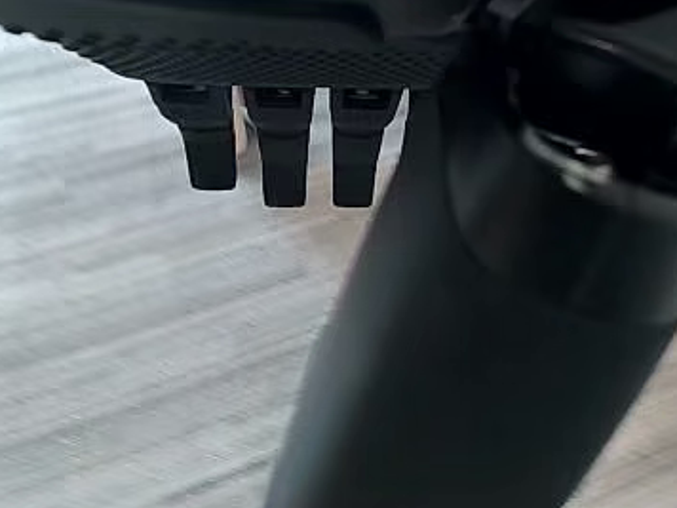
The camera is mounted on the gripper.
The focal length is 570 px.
Prompt: Looking at this photo, is the spot at column 322, row 396 farther from the camera than the spot at column 478, row 273? True or false?
Response: true

Prompt: In this picture, how far from the camera is the spot at column 48, row 134? Use a full sentence.
Response: The spot at column 48, row 134 appears at a camera distance of 857 millimetres.

Prompt: Check if the spot at column 97, row 314 is closer to camera than the spot at column 603, row 50. True or false?
Response: false

Prompt: Any idea how far the spot at column 61, row 290 is from the spot at column 97, row 314? Use a full sentence.
Response: A straight line from the spot at column 61, row 290 to the spot at column 97, row 314 would be 63 millimetres long.

Prompt: i need the depth for the spot at column 61, row 290
Use a full sentence.
Response: The spot at column 61, row 290 lies at roughly 713 millimetres from the camera.

Prompt: Depth estimate for the spot at column 221, row 227, please. Use a full sentence.
Response: From the lens, the spot at column 221, row 227 is about 752 millimetres away.

Prompt: How far is it from the spot at column 221, row 227 over to the spot at column 48, row 134? Use a full sentence.
Response: The Euclidean distance from the spot at column 221, row 227 to the spot at column 48, row 134 measures 337 millimetres.

